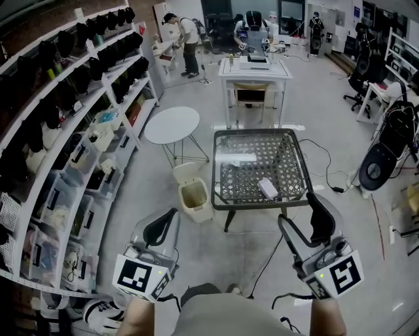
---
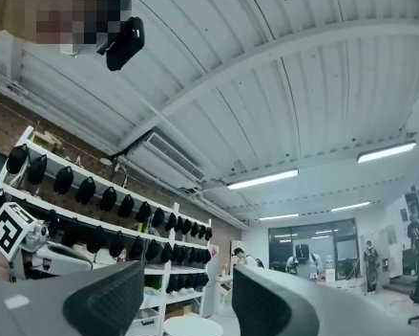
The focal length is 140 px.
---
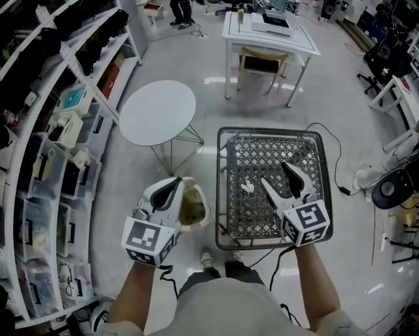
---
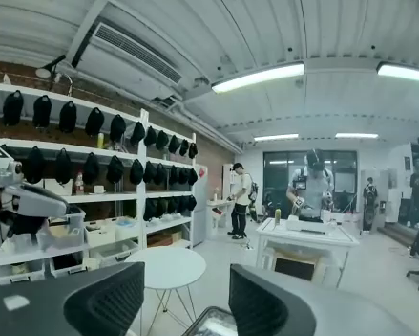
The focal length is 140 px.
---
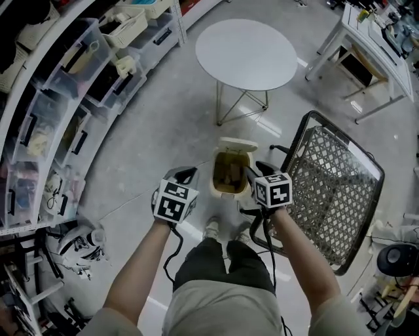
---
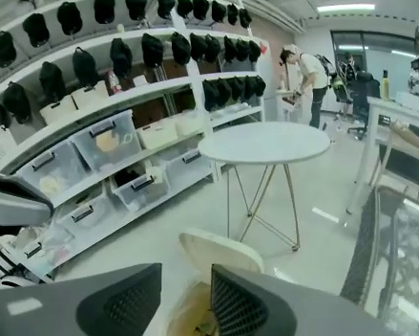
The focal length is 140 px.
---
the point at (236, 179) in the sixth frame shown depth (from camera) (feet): 5.0
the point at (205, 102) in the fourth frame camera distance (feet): 9.7
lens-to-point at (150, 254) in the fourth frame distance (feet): 2.6
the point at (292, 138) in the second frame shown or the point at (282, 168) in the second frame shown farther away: point at (282, 168) in the second frame shown
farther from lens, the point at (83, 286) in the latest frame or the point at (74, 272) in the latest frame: point at (74, 272) in the latest frame
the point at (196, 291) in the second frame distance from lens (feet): 6.2
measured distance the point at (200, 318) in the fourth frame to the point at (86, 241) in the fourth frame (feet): 3.8
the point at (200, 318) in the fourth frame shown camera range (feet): 1.1
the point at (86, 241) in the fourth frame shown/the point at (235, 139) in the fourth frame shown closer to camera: point at (86, 241) in the fourth frame shown
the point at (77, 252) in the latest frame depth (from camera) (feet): 2.4
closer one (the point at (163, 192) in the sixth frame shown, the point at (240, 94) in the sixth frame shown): point at (163, 192) in the sixth frame shown
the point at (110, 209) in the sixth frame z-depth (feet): 3.2
